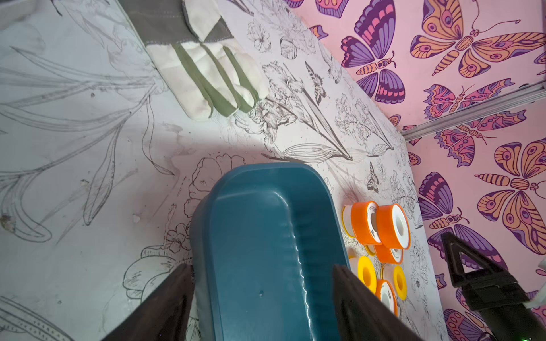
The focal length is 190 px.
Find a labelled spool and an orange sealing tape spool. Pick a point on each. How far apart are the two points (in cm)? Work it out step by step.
Labelled spool: pixel (363, 269), depth: about 31.3 cm
Orange sealing tape spool: pixel (393, 226), depth: about 30.1 cm
Gap in the image plane: about 8.1 cm
Depth gap = 31.3 - 30.1 = 1.2 cm
Straight-line distance = sqrt(gap in the image plane^2 + depth gap^2) = sqrt(8.1^2 + 1.2^2) = 8.2 cm
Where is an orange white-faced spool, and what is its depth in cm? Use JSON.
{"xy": [359, 223], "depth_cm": 31.8}
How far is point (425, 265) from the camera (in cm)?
55.2
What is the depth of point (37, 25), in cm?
15.3
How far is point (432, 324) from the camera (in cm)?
47.8
